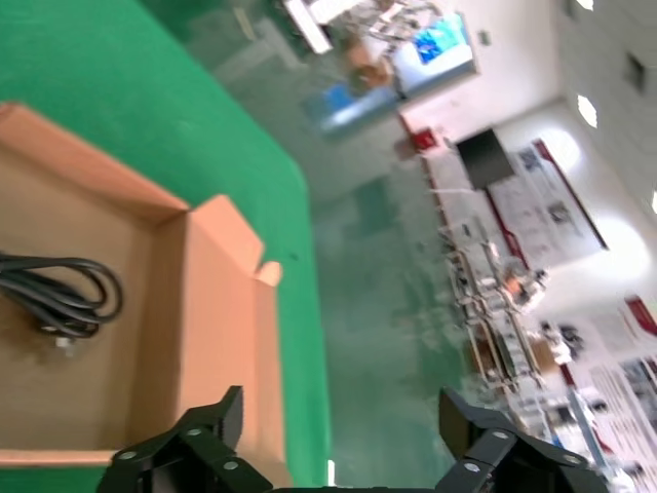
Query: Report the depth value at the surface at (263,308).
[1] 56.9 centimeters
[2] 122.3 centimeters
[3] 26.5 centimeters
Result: [1]
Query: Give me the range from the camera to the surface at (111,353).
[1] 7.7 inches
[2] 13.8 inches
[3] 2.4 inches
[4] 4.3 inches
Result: [2]
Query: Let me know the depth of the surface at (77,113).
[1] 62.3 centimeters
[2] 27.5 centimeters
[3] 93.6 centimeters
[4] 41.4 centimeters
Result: [4]
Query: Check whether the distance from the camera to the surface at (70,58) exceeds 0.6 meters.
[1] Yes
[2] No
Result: [2]
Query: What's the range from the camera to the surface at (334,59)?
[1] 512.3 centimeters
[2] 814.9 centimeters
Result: [1]
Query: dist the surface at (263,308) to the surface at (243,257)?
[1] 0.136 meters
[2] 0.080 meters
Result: [2]
